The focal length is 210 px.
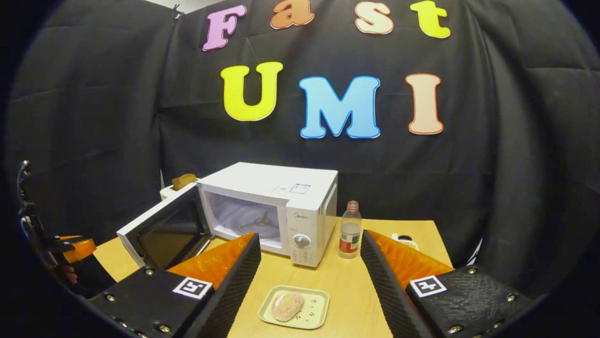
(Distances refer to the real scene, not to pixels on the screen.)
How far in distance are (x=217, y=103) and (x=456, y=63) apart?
3.904 feet

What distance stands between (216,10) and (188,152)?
101.0 centimetres

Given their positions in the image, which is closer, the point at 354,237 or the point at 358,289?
the point at 358,289

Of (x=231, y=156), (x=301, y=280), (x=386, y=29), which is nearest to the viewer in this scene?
(x=301, y=280)

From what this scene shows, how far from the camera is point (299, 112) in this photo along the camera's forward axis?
2.838 feet

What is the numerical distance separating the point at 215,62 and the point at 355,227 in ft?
3.58

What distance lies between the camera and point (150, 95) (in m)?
0.91

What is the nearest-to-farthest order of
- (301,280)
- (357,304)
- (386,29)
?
1. (357,304)
2. (301,280)
3. (386,29)

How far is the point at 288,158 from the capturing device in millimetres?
926

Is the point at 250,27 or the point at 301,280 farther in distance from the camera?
the point at 250,27

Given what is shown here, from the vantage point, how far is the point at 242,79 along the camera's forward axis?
2.925 feet

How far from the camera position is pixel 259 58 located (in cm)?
84.8

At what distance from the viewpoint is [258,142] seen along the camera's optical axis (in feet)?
3.12

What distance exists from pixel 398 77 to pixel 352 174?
0.52 m

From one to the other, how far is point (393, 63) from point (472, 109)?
43.0 centimetres

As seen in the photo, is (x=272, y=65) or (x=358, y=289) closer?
(x=358, y=289)

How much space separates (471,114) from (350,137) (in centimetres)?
57.7

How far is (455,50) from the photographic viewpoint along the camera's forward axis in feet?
1.96

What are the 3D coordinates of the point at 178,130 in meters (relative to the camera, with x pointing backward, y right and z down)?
(-1.036, -0.709, -0.234)

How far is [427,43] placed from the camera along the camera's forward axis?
2.094ft

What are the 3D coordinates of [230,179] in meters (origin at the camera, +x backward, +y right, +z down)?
(-0.649, -0.227, 0.044)

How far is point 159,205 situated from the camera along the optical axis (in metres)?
0.43

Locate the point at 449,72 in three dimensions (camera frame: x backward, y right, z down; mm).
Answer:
(-638, 654, -460)
